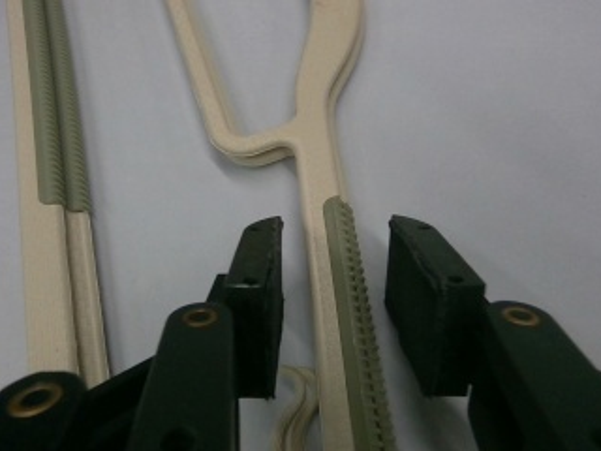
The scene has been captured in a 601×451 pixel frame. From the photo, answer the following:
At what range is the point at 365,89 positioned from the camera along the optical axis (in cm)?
13.7

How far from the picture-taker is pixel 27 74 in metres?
0.14

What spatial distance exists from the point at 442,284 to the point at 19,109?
14.3 cm

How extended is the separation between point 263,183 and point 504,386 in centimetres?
8.6

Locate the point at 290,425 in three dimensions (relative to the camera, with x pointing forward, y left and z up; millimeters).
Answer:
(94, 2, -46)

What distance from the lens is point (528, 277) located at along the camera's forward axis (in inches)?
4.22

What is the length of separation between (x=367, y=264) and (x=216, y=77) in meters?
0.09

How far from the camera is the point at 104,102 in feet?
0.47

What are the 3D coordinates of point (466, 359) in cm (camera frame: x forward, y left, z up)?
(7.1, -2.9, -2.3)

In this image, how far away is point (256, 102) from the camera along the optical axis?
0.14 m

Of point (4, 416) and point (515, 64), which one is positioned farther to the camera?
point (515, 64)

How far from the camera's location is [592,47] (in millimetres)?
137

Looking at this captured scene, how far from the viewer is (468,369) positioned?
0.234ft

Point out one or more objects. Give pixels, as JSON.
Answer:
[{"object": "hanger", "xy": [318, 149]}]

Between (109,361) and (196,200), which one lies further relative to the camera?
(196,200)

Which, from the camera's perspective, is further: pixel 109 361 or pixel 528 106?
pixel 528 106

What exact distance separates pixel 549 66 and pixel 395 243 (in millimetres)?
99

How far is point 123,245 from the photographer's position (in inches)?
4.70
